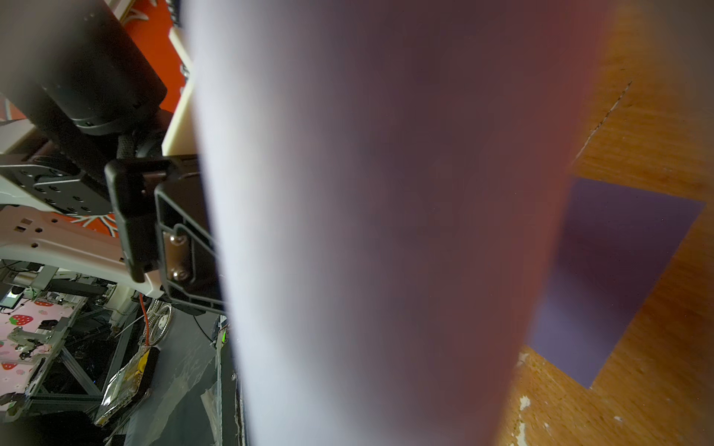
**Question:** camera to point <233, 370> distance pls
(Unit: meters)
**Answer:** roughly 0.432 meters

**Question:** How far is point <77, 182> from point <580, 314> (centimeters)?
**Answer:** roughly 40.5 centimeters

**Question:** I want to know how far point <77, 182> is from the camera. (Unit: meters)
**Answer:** roughly 0.201 meters

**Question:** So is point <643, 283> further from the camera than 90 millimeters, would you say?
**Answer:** yes

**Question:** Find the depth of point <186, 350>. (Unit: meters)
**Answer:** roughly 0.588 meters

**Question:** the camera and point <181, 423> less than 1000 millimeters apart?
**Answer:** yes

